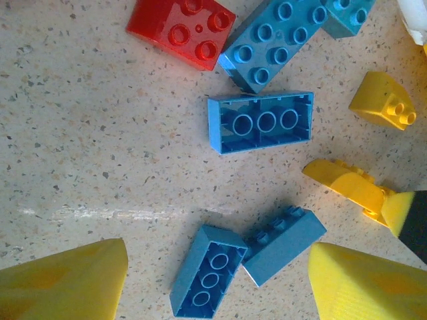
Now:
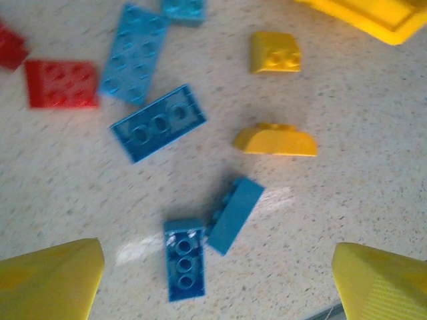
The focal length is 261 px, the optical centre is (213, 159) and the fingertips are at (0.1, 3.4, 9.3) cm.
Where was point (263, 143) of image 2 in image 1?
[344, 184]
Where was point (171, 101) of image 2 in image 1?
[283, 102]
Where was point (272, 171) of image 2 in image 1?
[318, 210]
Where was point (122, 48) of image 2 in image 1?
[274, 19]
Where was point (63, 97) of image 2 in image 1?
[185, 38]
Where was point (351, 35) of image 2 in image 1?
out of view
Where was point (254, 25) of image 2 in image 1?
[376, 63]
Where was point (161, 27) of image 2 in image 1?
[320, 19]
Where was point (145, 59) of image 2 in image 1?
[287, 45]
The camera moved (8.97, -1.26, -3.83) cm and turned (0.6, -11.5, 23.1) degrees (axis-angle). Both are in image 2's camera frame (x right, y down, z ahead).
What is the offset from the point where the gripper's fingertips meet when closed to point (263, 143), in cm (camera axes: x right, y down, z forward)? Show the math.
In image 1: (344, 184)
Lens distortion: small
Without the rotation = (344, 184) rotated by (-0.6, 11.5, -23.1) degrees = (416, 118)
Shift in x = 416 − 263 = 153 px
Pixels from centre = 416 − 213 = 203 px
Depth = (focal length × move right − pixels from centre × move ahead) / shift = (261 × 8.97 − 203 × (-3.83)) / 153 = (2341.17 − (-777.49)) / 153 = 3118.66 / 153 = 20.4 cm
Right of the camera = (x − centre x) × depth / focal length = (263 − 213) × 20.4 / 261 = 3.9 cm
Down from the camera = (y − centre y) × depth / focal length = (143 − 159) × 20.4 / 261 = -1.3 cm
From the fingertips = (right, down, depth) − fingertips = (3.9, -1.3, 20.4) − (0.1, 3.4, 9.3) = (3.8, -4.7, 11.1) cm
If I closed now, would that point be between the fingertips? no
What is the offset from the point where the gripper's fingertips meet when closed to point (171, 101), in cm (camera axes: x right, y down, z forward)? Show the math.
In image 1: (283, 102)
Lens distortion: small
Without the rotation = (283, 102) rotated by (-0.6, 11.5, -23.1) degrees = (311, 66)
Shift in x = 311 − 171 = 140 px
Pixels from centre = 311 − 213 = 98 px
Depth = (focal length × move right − pixels from centre × move ahead) / shift = (261 × 8.97 − 98 × (-3.83)) / 140 = (2341.17 − (-375.34)) / 140 = 2716.51 / 140 = 19.4 cm
Right of the camera = (x − centre x) × depth / focal length = (171 − 213) × 19.4 / 261 = -3.1 cm
Down from the camera = (y − centre y) × depth / focal length = (101 − 159) × 19.4 / 261 = -4.3 cm
From the fingertips = (right, down, depth) − fingertips = (-3.1, -4.3, 19.4) − (0.1, 3.4, 9.3) = (-3.2, -7.7, 10.1) cm
If I closed now, would that point be between the fingertips? no
